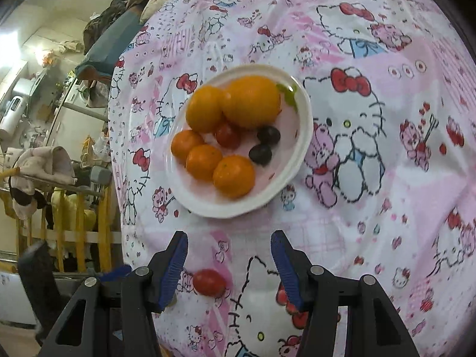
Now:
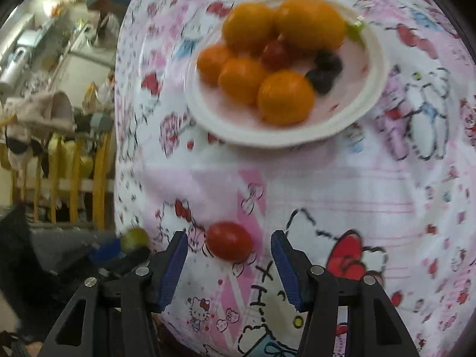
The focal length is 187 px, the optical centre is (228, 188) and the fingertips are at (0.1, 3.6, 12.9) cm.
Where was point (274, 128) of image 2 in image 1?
[228, 201]
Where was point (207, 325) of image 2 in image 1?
[201, 345]
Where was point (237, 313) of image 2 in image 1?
[221, 334]
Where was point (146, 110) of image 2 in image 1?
[139, 184]
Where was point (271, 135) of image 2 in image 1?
[225, 208]
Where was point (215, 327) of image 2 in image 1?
[207, 346]
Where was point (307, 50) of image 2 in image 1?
[249, 128]
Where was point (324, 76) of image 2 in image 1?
[265, 149]
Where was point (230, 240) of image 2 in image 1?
[208, 282]
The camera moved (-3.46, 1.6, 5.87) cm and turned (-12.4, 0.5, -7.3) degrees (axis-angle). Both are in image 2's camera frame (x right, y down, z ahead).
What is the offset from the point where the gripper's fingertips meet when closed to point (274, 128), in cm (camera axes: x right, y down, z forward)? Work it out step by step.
In image 1: (228, 201)
Lens distortion: small
Without the rotation = (228, 201) rotated by (12.4, -0.5, 7.3) degrees = (227, 160)
Parallax in x = 227 - 274 = -47 px
Pixels from centre = 227 - 228 = -1 px
Depth = (focal length × move right - pixels from centre × move ahead) / parallax = (187 × (-3.46) - (-1) × 5.87) / (-47) = (-647.02 - (-5.87)) / (-47) = -641.15 / (-47) = 13.6 cm
Right of the camera ≈ 3.5 cm
Down from the camera ≈ -4.6 cm
Offset = (right, down, depth) - fingertips = (3.5, -4.6, 13.6) - (0.1, 3.6, 12.9) = (3.4, -8.2, 0.7) cm
Is that point where the fingertips would close? no
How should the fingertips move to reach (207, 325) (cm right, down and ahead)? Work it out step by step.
In image 1: (201, 345)
Lens distortion: too large to triangulate
Estimated depth ≈ 13.8 cm
Right of the camera ≈ -2.0 cm
Down from the camera ≈ 12.7 cm
Offset = (right, down, depth) - fingertips = (-2.0, 12.7, 13.8) - (0.1, 3.6, 12.9) = (-2.1, 9.1, 0.9) cm
Is that point where the fingertips would close? no
